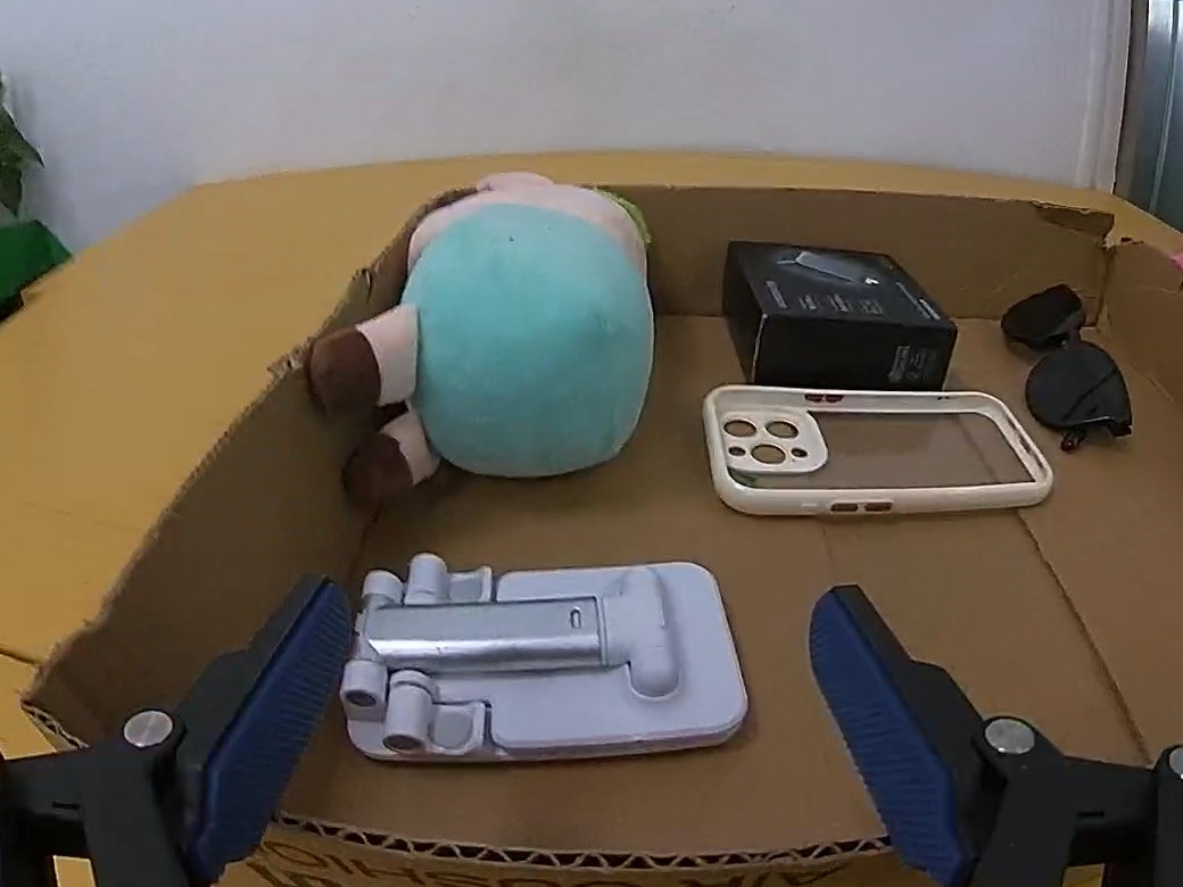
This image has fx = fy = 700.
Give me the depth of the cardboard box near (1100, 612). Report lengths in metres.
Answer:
0.191
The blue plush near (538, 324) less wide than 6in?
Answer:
Yes
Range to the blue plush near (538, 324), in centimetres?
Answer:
22.1
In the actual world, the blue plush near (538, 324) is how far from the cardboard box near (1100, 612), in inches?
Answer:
8.9
